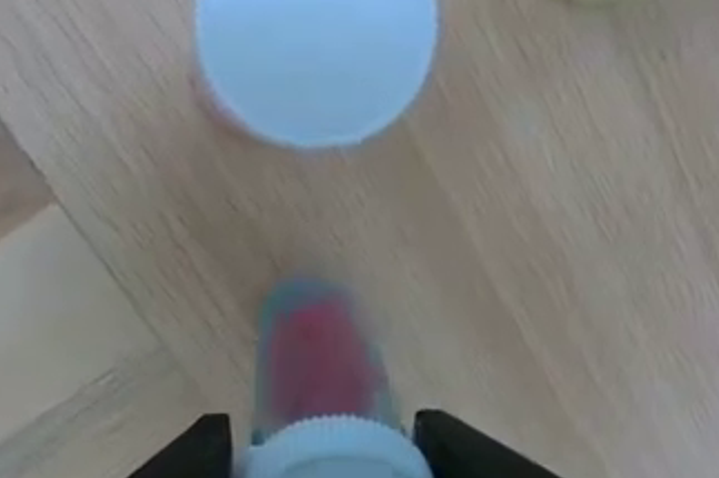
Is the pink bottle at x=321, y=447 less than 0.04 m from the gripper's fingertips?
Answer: Yes
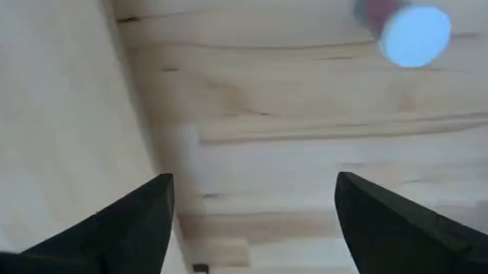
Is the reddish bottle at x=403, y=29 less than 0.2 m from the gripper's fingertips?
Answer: Yes
